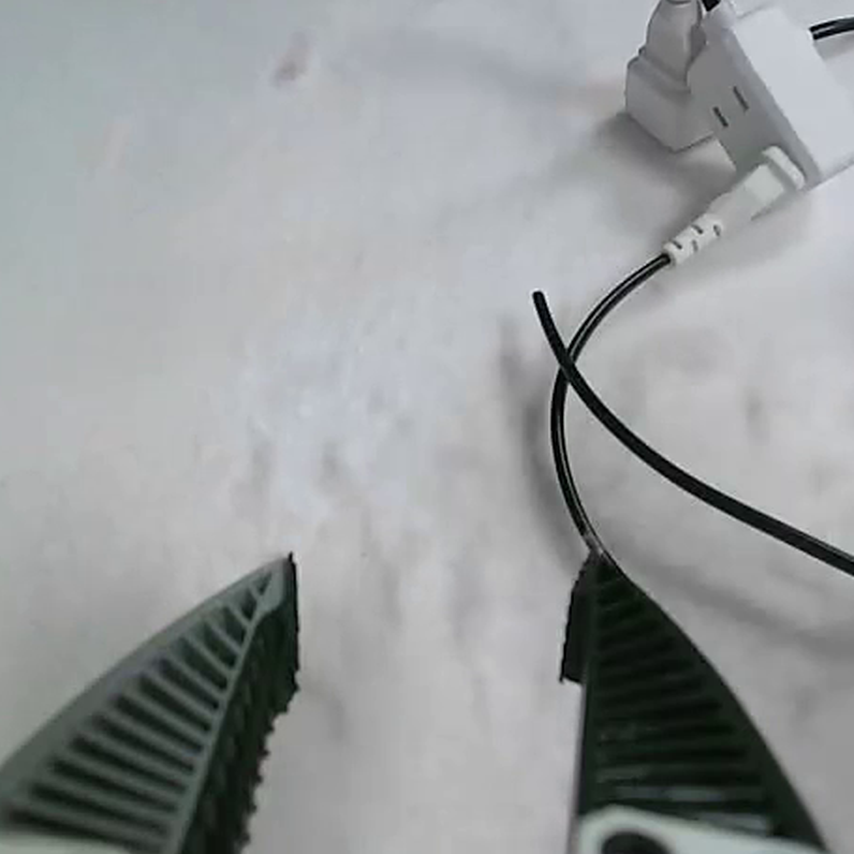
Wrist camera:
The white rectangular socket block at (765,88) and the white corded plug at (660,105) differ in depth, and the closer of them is the white rectangular socket block.
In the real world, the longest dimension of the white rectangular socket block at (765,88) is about 5 cm.
